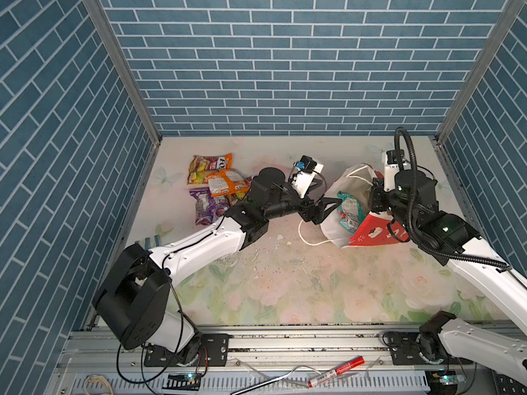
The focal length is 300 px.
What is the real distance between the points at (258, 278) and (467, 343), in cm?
52.5
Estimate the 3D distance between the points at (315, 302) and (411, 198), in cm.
45.1
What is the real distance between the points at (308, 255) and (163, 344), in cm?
46.1
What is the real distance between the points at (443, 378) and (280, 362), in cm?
39.8
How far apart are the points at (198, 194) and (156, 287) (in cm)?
60.1
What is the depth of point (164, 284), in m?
0.42
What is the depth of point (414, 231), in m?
0.56
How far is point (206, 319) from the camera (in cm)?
80.4
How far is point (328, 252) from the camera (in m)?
0.93
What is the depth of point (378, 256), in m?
0.92
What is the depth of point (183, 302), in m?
0.83
